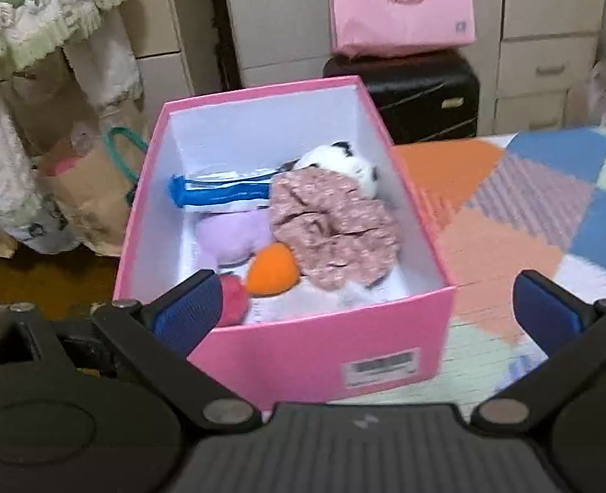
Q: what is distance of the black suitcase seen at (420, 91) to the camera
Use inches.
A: ~36.6 inches
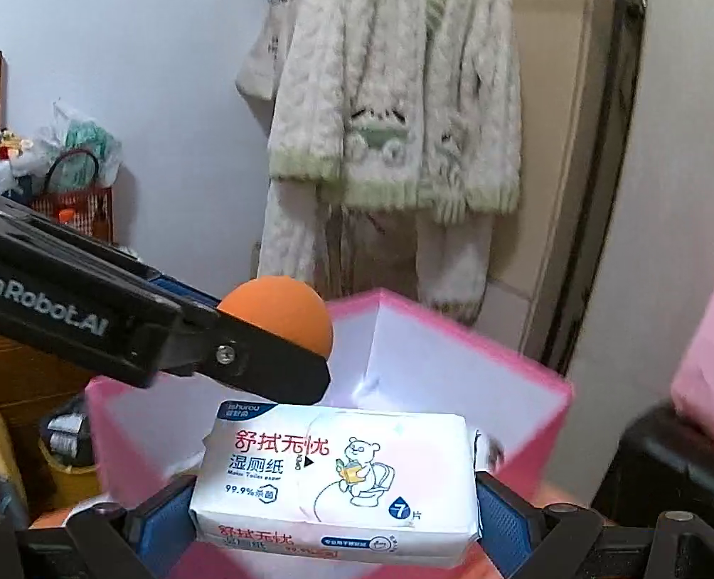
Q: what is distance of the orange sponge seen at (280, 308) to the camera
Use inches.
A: ~6.7 inches
